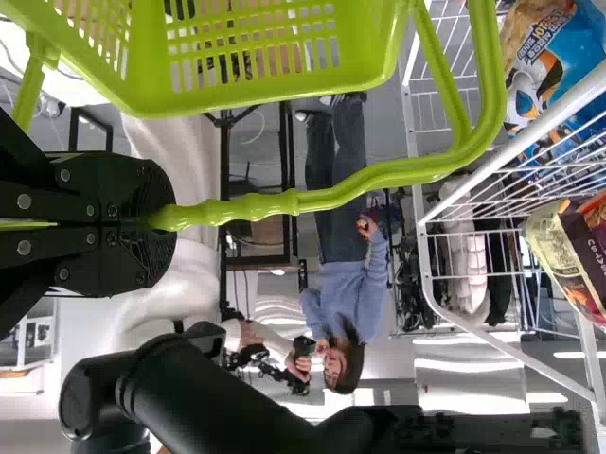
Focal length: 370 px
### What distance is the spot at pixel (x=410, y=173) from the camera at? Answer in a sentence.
Relative to the camera, the spot at pixel (x=410, y=173) sits at a depth of 7.7 inches.

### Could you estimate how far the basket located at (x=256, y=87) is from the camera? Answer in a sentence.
The camera is separated from the basket located at (x=256, y=87) by 12.9 inches.

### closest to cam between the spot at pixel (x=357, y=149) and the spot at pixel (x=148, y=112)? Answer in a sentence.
Of the spot at pixel (x=148, y=112) and the spot at pixel (x=357, y=149), the one nearer the lens is the spot at pixel (x=148, y=112).

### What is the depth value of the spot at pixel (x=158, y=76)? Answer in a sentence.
The photo places the spot at pixel (x=158, y=76) at a depth of 13.1 inches.

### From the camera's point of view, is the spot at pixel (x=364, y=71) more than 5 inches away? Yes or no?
yes

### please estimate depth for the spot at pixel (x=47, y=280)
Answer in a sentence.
In this image, the depth of the spot at pixel (x=47, y=280) is roughly 5.8 inches.

